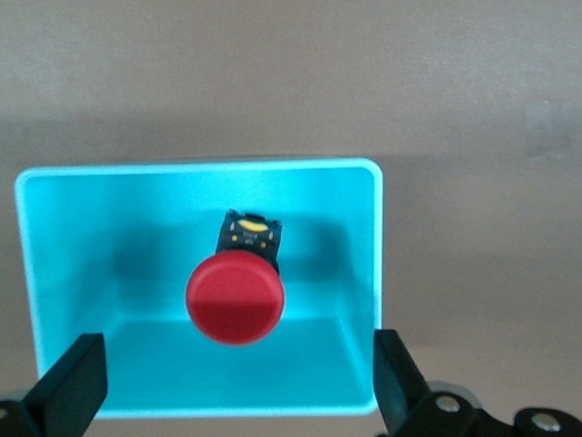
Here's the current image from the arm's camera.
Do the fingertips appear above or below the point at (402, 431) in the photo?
above
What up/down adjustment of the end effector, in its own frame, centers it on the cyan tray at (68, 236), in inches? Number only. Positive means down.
-1.2
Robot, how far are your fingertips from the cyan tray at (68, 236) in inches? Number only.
3.7
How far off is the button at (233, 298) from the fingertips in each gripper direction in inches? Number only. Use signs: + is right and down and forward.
(-0.2, -0.5, +0.4)
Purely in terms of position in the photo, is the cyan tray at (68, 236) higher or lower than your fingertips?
higher
